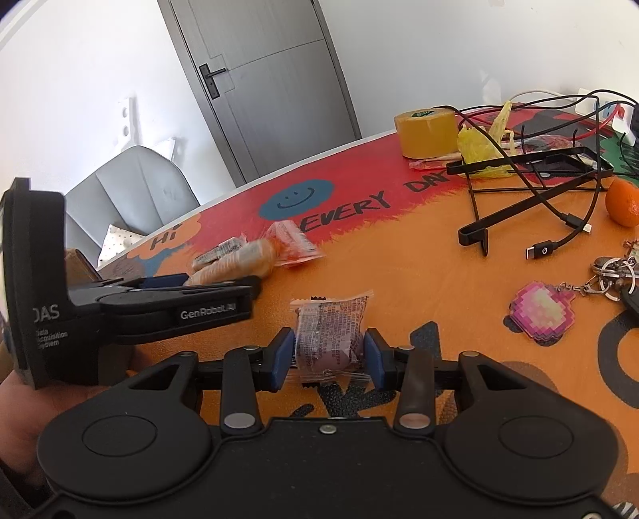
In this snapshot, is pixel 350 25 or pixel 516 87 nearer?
pixel 516 87

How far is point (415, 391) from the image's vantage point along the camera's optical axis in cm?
7.0

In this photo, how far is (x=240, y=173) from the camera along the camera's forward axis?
1755 mm

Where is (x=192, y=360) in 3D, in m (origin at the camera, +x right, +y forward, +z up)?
(-0.042, 0.083, -0.030)

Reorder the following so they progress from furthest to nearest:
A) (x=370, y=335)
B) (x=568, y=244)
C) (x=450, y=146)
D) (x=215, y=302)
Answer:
(x=450, y=146), (x=568, y=244), (x=215, y=302), (x=370, y=335)

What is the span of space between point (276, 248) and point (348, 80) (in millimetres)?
1681

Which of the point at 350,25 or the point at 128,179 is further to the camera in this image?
the point at 350,25

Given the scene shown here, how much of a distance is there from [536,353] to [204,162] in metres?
1.88

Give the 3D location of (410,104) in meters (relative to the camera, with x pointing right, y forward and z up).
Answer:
(0.328, 1.040, 0.636)

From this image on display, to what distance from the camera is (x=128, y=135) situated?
1316mm

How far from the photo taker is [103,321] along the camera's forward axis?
107 mm

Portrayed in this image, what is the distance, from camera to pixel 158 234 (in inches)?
16.71

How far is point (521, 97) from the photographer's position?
0.48 m

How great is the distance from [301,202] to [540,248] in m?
0.25

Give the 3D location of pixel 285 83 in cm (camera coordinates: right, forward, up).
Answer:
(-25.0, 152.5, 106.5)

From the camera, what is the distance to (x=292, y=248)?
236 mm

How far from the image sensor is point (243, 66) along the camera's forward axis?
1.40 metres

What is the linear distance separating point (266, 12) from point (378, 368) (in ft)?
6.25

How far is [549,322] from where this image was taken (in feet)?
0.43

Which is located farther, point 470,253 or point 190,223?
point 190,223

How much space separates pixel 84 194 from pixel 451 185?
97.8cm

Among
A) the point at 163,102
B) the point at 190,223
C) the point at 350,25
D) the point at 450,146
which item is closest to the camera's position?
the point at 450,146

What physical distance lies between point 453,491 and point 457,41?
36.00 inches
